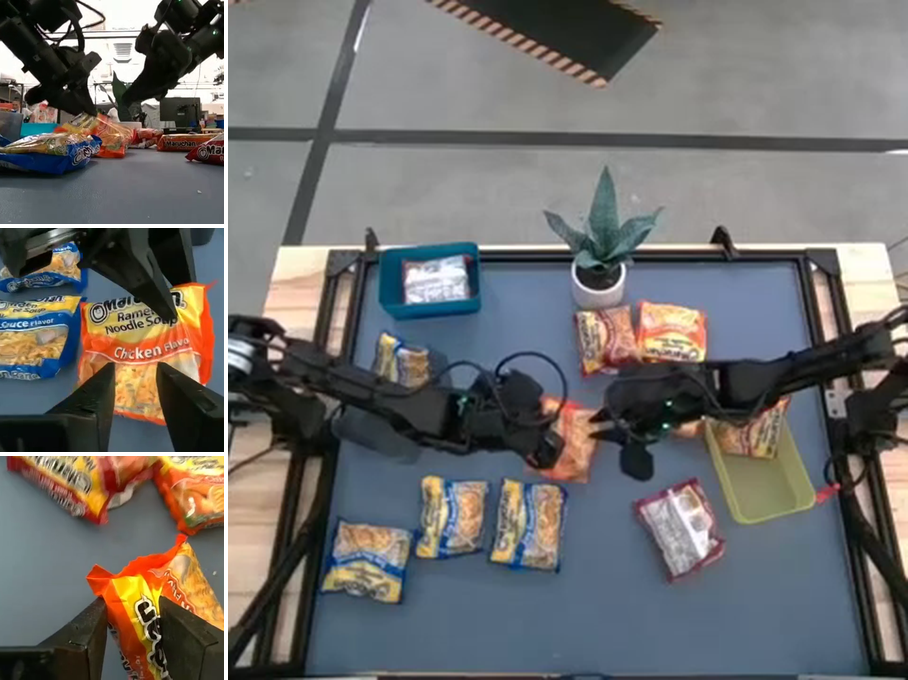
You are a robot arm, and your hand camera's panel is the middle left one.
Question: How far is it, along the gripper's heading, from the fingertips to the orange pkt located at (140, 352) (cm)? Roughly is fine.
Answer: 5

